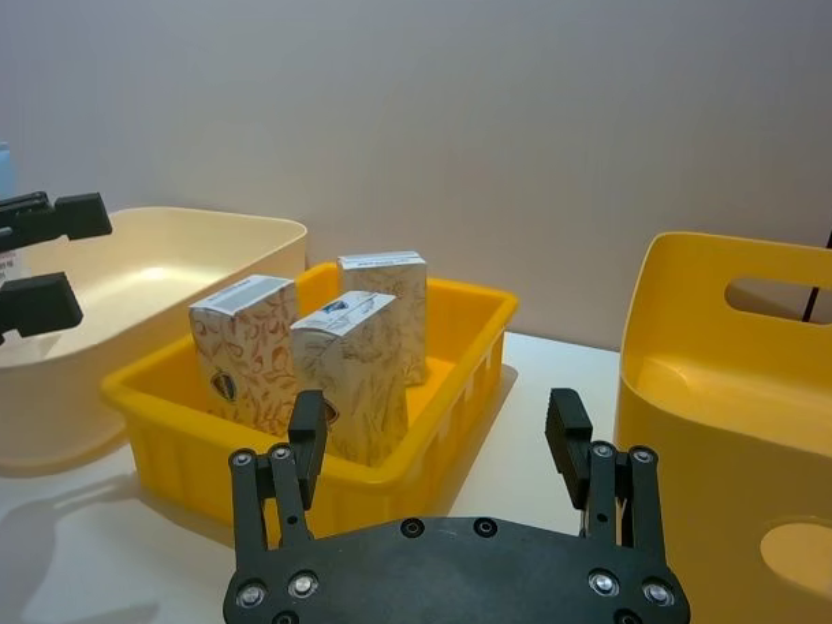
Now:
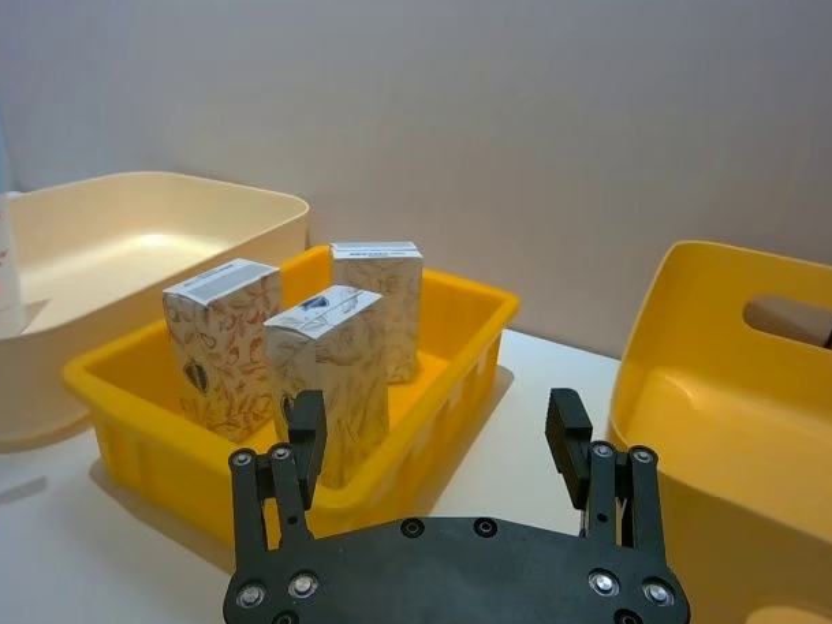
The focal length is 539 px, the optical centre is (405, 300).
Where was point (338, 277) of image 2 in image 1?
[348, 287]
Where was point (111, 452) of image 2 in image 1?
[149, 462]
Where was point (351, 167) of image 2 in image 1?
[346, 188]
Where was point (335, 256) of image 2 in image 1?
[344, 267]
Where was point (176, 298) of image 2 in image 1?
[203, 311]
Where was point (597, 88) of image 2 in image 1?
[573, 98]
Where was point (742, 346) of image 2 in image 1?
[728, 326]
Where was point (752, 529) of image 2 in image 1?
[757, 454]
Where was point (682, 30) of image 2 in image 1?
[645, 42]
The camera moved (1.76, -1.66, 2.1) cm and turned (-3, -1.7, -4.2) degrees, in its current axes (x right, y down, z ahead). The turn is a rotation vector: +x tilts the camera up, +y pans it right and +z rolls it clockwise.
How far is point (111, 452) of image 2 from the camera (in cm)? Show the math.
Same point in image 1: (149, 462)
Lens distortion: small
Corrected for the turn = (149, 462) rotated by (3, 1.7, 4.2) degrees = (162, 412)
Disparity in x = 162 − 111 = 51 px
Pixels from centre = 162 − 405 = -243 px
Depth = (focal length × move right − pixels from centre × move ahead) ÷ disparity = (539 × 1.76 − (-243) × 2.1) ÷ 51 = (948.64 − (-510.3)) ÷ 51 = 1458.94 ÷ 51 = 28.6 cm
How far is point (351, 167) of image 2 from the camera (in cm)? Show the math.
Same point in image 1: (346, 188)
Lens distortion: small
Corrected for the turn = (346, 188) rotated by (3, 1.7, 4.2) degrees = (371, 155)
Disparity in x = 371 − 351 = 20 px
Pixels from centre = 371 − 405 = -34 px
Depth = (focal length × move right − pixels from centre × move ahead) ÷ disparity = (539 × 1.76 − (-34) × 2.1) ÷ 20 = (948.64 − (-71.4)) ÷ 20 = 1020.04 ÷ 20 = 51.0 cm
